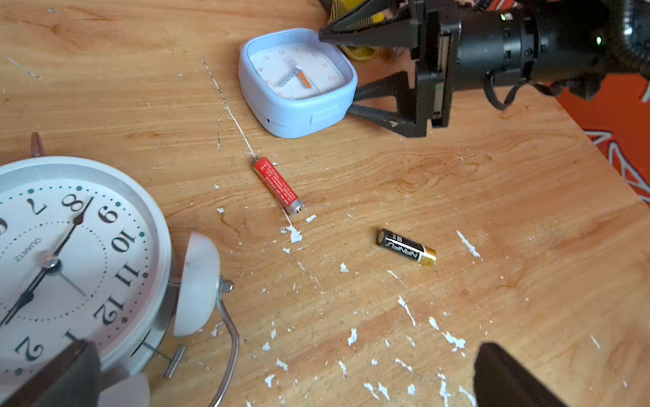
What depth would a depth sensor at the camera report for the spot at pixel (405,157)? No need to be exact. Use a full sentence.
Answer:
The z-distance from the camera to the spot at pixel (405,157) is 37 centimeters.
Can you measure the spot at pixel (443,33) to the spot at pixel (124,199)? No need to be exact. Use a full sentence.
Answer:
distance from the spot at pixel (443,33) to the spot at pixel (124,199) is roughly 23 centimeters
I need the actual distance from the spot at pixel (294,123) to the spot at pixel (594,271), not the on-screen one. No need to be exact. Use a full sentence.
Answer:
The actual distance between the spot at pixel (294,123) and the spot at pixel (594,271) is close to 36 centimeters.
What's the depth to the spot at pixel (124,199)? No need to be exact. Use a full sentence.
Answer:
The camera is separated from the spot at pixel (124,199) by 18 centimeters.
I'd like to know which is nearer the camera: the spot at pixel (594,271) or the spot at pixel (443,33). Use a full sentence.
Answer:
Looking at the spot at pixel (594,271) and the spot at pixel (443,33), the camera sits closer to the spot at pixel (443,33).
